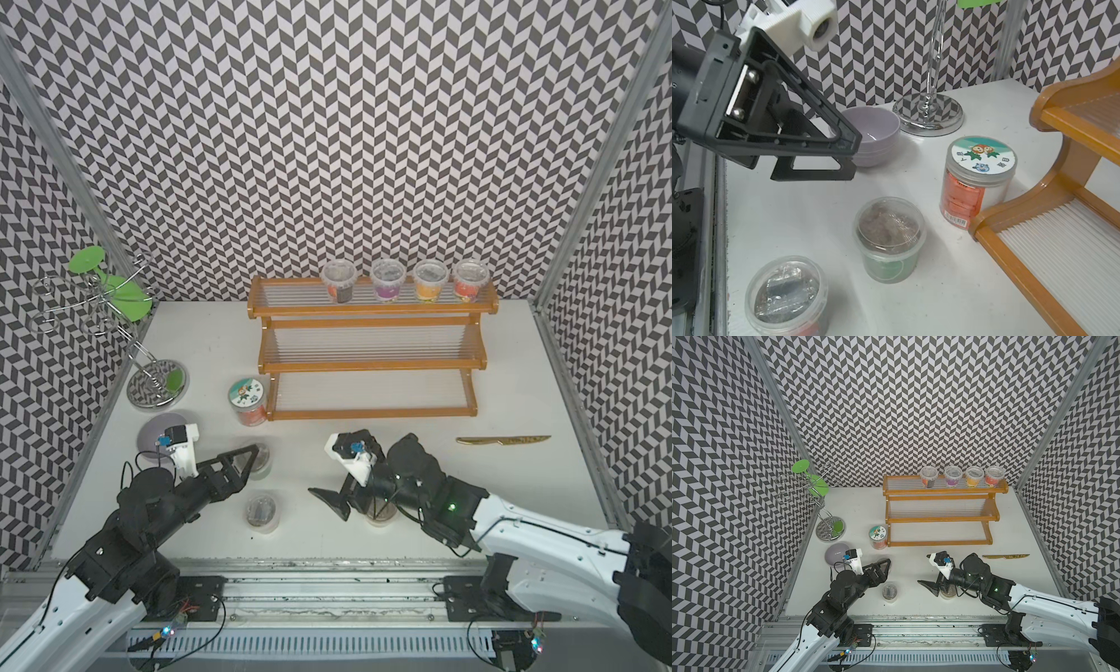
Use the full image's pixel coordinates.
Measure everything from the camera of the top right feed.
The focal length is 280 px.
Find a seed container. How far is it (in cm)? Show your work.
Pixel: (888, 240)
Edge pixels: (858, 246), (926, 233)
Apparent size = sqrt((926 - 858)^2 + (246 - 233)^2) = 69 px
True size ≈ 7.3 cm
Depth = focal length * true size / apparent size = 280 * 7.3 / 69 = 29.6 cm
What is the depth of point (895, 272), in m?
0.301
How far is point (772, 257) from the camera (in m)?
0.342
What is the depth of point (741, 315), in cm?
29.1
